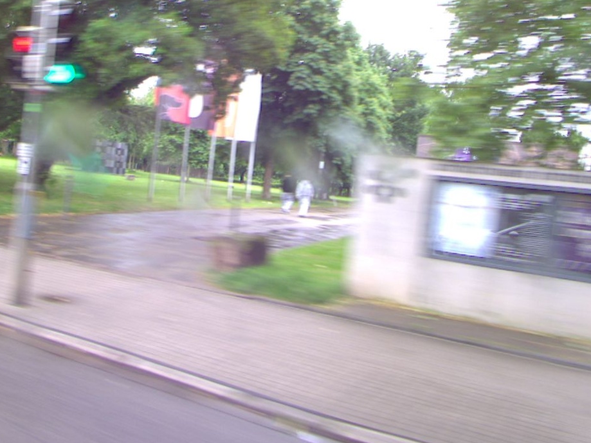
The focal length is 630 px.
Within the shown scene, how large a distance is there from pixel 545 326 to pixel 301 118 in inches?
1112

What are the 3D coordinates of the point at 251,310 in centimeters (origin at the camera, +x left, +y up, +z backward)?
(53, -101, -745)

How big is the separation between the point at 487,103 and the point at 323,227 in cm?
1162

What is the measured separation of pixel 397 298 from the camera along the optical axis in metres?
8.35

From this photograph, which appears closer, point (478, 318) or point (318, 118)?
point (478, 318)

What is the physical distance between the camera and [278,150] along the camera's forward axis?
37461mm

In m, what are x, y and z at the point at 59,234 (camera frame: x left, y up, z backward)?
(4.69, -0.25, -12.17)

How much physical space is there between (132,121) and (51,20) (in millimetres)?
28401

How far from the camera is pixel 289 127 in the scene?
36.6 metres

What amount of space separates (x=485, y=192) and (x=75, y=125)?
12.5 metres

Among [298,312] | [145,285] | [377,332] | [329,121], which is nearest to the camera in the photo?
[377,332]

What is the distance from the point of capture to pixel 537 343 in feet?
23.7

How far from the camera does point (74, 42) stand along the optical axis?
6.08 metres

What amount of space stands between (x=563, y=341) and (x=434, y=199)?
2.09 metres

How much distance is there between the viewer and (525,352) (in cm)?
677

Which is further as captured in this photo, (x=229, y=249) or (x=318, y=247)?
(x=318, y=247)

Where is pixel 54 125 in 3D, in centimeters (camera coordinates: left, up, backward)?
(663, 252, -1674)

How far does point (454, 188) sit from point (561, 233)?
1279 millimetres

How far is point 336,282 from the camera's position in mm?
8902

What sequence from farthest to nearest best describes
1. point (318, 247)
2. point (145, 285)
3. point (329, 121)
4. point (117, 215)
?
point (329, 121), point (117, 215), point (318, 247), point (145, 285)

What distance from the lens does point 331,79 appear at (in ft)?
121

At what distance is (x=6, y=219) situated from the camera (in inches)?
521

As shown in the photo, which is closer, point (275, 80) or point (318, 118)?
point (275, 80)
